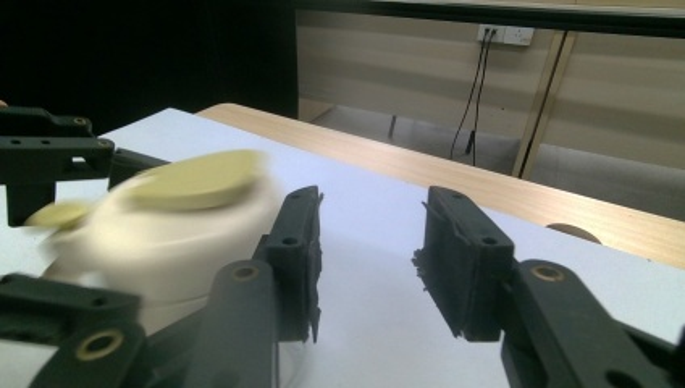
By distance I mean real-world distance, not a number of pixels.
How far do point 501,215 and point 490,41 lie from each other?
1.114 metres

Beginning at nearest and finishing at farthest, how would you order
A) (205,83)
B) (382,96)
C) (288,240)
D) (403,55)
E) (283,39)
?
(288,240) < (205,83) < (283,39) < (403,55) < (382,96)

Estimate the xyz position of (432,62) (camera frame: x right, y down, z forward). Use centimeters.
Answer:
(34.7, -50.4, 134.5)

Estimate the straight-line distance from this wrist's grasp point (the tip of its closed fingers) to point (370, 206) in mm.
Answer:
214

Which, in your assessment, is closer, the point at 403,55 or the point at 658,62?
the point at 658,62

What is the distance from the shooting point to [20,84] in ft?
1.951

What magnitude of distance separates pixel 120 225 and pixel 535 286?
0.127 m

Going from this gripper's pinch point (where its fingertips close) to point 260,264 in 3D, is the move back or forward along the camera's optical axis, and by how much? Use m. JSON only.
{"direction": "back", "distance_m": 0.046}

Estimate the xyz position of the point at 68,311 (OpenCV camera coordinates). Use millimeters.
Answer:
(-84, 36, 107)

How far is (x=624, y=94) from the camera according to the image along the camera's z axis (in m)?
1.128

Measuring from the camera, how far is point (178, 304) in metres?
0.101

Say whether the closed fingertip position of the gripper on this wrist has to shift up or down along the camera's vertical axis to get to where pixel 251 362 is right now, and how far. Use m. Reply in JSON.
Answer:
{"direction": "down", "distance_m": 0.016}

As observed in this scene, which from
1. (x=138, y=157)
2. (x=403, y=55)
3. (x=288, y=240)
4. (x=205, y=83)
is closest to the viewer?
(x=288, y=240)

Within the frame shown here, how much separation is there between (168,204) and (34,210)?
0.358 feet

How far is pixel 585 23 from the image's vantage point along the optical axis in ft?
2.545

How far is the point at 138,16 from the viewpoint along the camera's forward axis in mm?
750

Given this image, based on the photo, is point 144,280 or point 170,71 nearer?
point 144,280

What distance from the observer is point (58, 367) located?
4.8cm

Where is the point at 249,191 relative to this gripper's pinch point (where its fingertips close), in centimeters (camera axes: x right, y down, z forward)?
(-4.2, -0.7, 1.3)

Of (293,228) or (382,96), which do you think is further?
(382,96)

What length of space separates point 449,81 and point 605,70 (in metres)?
0.489

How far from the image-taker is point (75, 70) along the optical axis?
662 mm

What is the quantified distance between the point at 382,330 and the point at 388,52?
1362mm

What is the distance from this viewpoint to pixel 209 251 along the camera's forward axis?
0.100m

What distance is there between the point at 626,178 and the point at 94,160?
189.9 centimetres

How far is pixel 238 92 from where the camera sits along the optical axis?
1.055 m

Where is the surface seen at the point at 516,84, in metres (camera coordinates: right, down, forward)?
(0.627, -0.391, 1.258)
